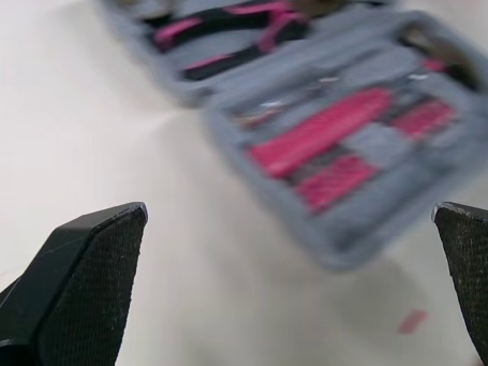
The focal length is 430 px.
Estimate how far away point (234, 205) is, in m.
0.216
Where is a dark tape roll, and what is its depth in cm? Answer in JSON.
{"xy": [150, 2], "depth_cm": 28.4}
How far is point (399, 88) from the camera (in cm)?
27.1
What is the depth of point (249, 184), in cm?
21.1
